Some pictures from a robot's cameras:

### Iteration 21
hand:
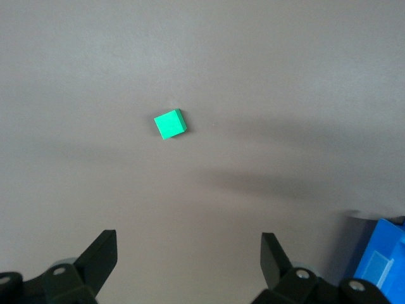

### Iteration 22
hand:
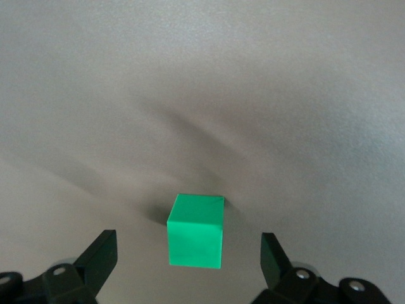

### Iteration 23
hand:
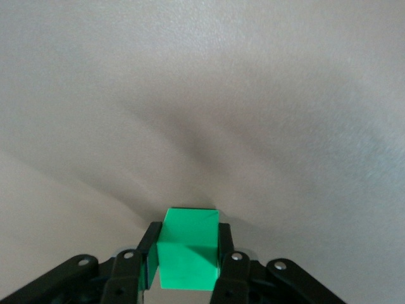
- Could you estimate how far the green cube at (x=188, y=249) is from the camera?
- 0.128 m.
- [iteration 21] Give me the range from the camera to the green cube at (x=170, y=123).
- 0.359 m.
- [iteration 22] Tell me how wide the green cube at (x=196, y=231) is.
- 0.032 m.
